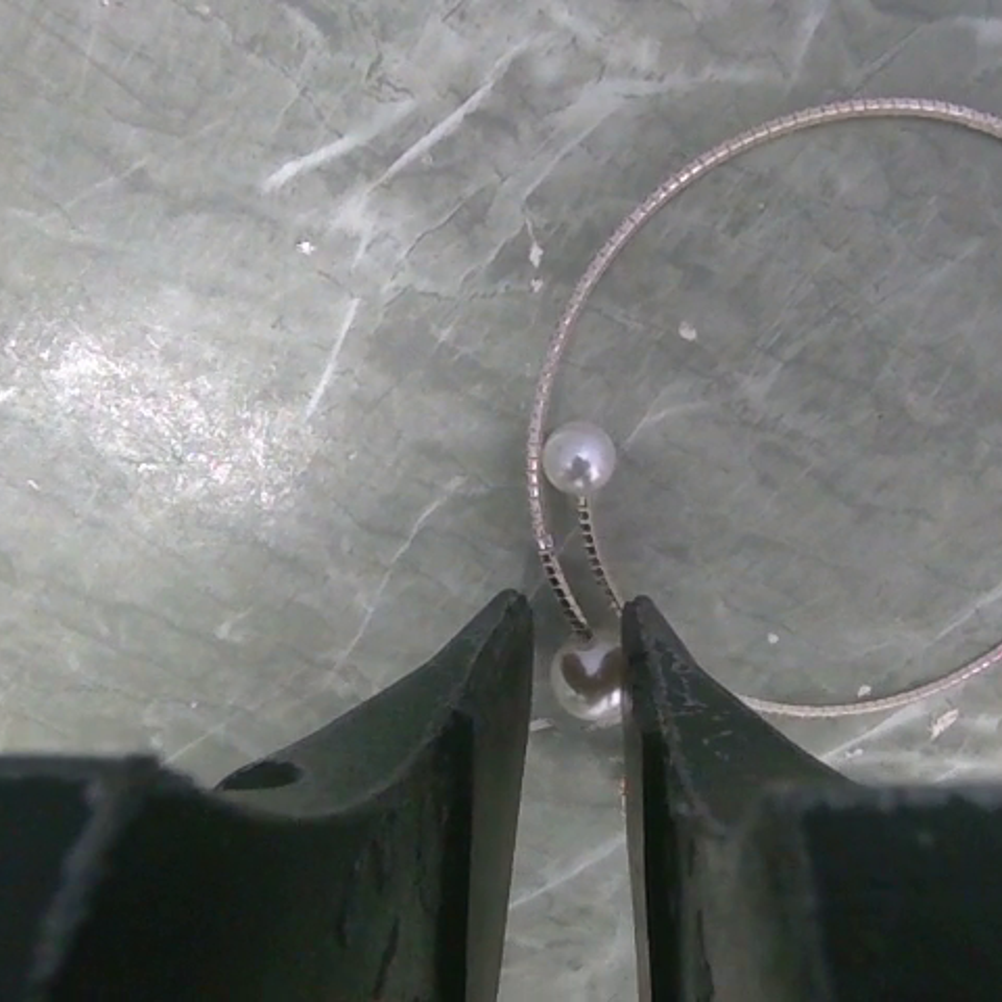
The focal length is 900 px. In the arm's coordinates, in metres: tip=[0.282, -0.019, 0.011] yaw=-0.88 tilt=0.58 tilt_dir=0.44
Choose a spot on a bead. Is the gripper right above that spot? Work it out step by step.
Bead: at (579, 458)
Where the gripper would land: (568, 591)
Offset right in the picture ≈ 0.001 m
Offset up in the picture ≈ 0.024 m
Picture right, in the arm's axes = (cos(yaw), sin(yaw)) = (cos(-0.88), sin(-0.88)) = (0.637, -0.771)
Picture up, in the arm's axes = (-sin(yaw), cos(yaw)) = (0.771, 0.637)
Move = offset right · picture right + offset up · picture up = 0.001 · (0.637, -0.771) + 0.024 · (0.771, 0.637) = (0.019, 0.015) m
Target = tip + move = (0.282, -0.019) + (0.019, 0.015) = (0.301, -0.004) m
Distance to move = √(0.019² + 0.015²) = 0.024 m
Lined up (within 0.02 m)? 0.024 ≥ 0.02, so no
